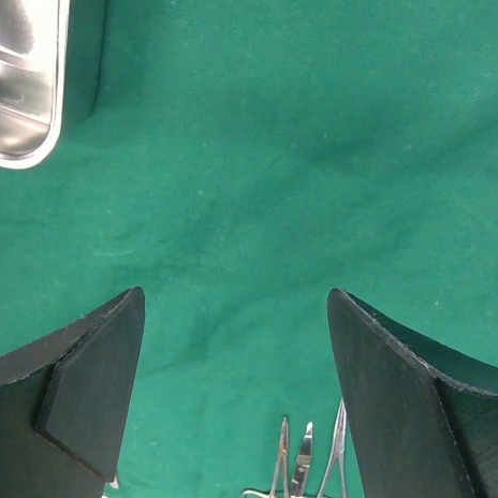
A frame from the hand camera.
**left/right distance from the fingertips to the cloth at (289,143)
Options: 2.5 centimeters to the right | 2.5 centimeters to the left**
2.5 centimeters to the right

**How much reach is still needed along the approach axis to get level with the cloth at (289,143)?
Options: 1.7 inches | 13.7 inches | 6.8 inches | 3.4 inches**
3.4 inches

